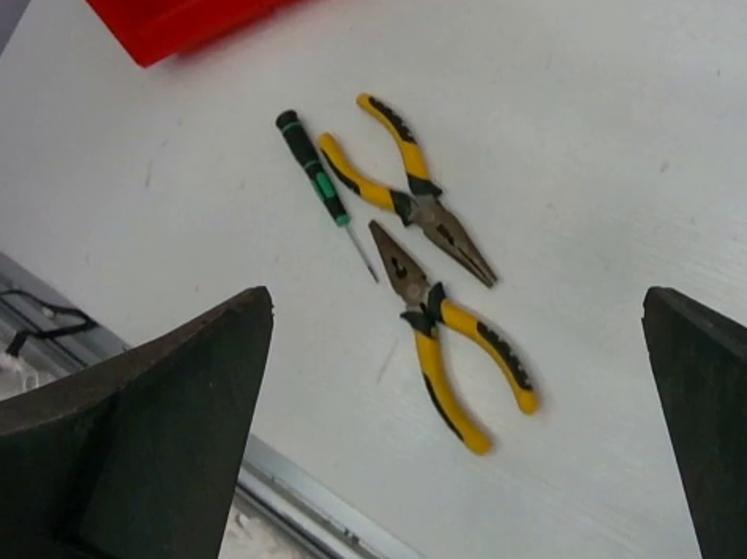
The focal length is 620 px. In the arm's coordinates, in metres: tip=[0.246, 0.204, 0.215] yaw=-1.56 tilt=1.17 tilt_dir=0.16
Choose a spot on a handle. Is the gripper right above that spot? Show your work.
Handle: pixel (457, 318)
Spot straight below the gripper: (597, 360)
Error right in the picture ≈ -0.080 m
Error up in the picture ≈ 0.027 m
Picture right, in the arm's axes = (cos(yaw), sin(yaw)) = (cos(-1.56), sin(-1.56)) = (0.011, -1.000)
Picture up, in the arm's axes = (-sin(yaw), cos(yaw)) = (1.000, 0.011)
Move = error right * picture right + error up * picture up = -0.080 * (0.011, -1.000) + 0.027 * (1.000, 0.011) = (0.026, 0.080) m
Target = tip + move = (0.246, 0.204) + (0.026, 0.080) = (0.272, 0.284) m
Distance to move = sqrt(0.026^2 + 0.080^2) = 0.084 m
Lined up (within 0.02 m)? 0.084 >= 0.02, so no
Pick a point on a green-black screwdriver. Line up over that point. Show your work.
Green-black screwdriver: pixel (288, 123)
Spot straight below the gripper: (597, 360)
Error right in the picture ≈ -0.205 m
Error up in the picture ≈ 0.172 m
Picture right, in the arm's axes = (cos(yaw), sin(yaw)) = (cos(-1.56), sin(-1.56)) = (0.011, -1.000)
Picture up, in the arm's axes = (-sin(yaw), cos(yaw)) = (1.000, 0.011)
Move = error right * picture right + error up * picture up = -0.205 * (0.011, -1.000) + 0.172 * (1.000, 0.011) = (0.170, 0.207) m
Target = tip + move = (0.246, 0.204) + (0.170, 0.207) = (0.416, 0.411) m
Distance to move = sqrt(0.170^2 + 0.207^2) = 0.268 m
Lined up to begin with (within 0.02 m)? 0.268 >= 0.02, so no
